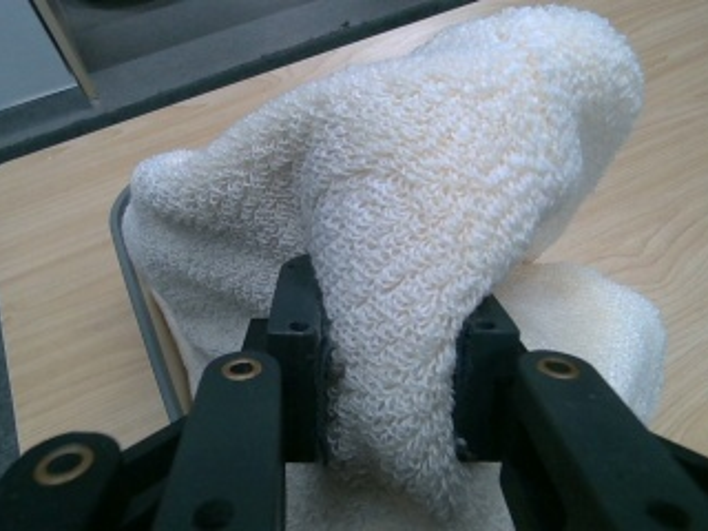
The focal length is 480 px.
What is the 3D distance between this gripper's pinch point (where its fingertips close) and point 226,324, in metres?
0.051

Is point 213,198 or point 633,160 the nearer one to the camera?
point 213,198

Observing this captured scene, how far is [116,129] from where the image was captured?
44.8 cm

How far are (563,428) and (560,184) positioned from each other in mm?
47

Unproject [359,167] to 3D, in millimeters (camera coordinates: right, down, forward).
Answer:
(1, -18, 86)

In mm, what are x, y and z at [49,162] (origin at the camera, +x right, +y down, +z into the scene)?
(-281, -95, 424)

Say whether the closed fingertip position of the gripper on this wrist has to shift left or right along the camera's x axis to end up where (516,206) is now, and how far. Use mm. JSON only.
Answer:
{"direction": "right", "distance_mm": 26}

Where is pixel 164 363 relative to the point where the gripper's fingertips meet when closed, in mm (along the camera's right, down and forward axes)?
(-96, 41, 118)

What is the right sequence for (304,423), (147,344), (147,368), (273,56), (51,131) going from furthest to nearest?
1. (273,56)
2. (51,131)
3. (147,368)
4. (147,344)
5. (304,423)

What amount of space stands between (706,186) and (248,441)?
48.6cm

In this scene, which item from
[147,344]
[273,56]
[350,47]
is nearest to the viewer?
[147,344]

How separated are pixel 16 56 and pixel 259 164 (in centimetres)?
146.9

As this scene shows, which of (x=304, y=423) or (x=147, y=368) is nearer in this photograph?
(x=304, y=423)

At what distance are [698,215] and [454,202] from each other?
16.37 inches

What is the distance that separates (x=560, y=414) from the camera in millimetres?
64

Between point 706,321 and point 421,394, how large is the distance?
36.3 cm

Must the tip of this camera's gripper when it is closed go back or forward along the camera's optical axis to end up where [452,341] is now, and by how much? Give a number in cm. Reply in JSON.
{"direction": "back", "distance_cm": 3.1}

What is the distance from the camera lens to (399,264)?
0.083m

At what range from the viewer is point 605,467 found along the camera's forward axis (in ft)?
0.180

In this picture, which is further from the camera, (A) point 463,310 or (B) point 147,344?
(B) point 147,344

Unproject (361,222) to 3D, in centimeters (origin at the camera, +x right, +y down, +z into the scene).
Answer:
(0.1, -0.8, 8.5)

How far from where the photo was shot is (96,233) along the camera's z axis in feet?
1.258

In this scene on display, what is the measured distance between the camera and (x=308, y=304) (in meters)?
0.085

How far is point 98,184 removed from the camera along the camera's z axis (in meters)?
0.411

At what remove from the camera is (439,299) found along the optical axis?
8.2 centimetres

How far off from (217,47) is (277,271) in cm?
159.4

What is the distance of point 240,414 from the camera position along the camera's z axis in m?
0.062
